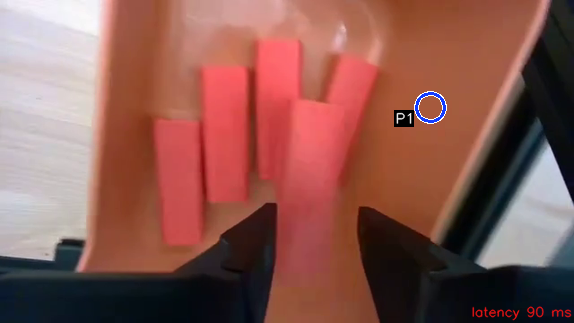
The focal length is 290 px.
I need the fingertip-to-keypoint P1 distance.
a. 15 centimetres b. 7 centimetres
b.
